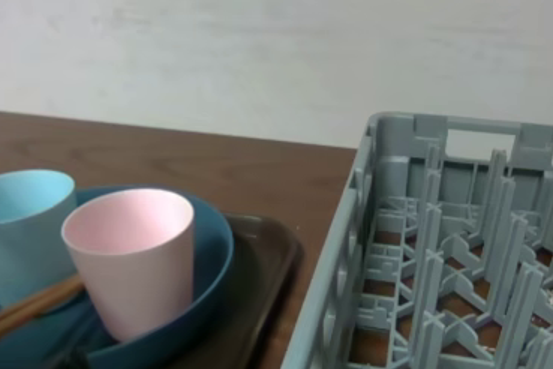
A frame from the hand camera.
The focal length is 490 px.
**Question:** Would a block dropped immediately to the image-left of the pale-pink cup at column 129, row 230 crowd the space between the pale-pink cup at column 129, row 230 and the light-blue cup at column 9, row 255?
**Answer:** yes

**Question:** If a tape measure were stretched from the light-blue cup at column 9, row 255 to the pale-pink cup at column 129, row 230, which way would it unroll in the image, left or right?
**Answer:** right

